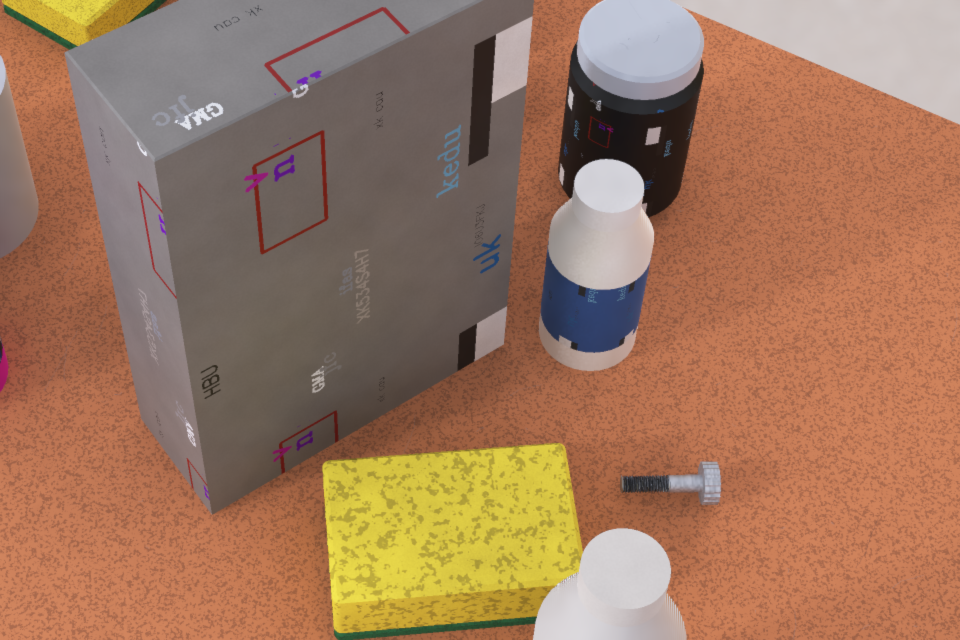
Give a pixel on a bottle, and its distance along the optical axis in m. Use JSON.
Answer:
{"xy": [596, 268], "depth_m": 0.771}

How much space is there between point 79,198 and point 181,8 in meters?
0.272

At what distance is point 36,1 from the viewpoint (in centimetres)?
92.4

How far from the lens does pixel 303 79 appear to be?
61.2 centimetres

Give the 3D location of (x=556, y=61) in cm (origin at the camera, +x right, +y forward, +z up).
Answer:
(4.1, 94.9, 13.8)

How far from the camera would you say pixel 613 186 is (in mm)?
759

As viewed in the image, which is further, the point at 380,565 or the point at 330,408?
the point at 330,408

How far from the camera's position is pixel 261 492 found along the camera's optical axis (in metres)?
0.786

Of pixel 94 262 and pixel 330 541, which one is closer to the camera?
pixel 330 541

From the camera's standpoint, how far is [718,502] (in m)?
0.782

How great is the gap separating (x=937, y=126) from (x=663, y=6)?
0.191 meters

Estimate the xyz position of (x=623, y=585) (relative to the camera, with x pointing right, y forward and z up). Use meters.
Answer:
(0.047, 0.584, -0.087)

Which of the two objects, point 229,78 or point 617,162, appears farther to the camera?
point 617,162

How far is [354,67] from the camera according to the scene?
62.0 centimetres

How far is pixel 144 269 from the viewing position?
669 mm

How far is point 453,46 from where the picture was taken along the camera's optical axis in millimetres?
648

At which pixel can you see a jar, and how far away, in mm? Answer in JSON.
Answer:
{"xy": [633, 94], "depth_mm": 809}

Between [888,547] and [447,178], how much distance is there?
0.259 metres

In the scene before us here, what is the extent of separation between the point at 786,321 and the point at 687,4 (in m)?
1.436
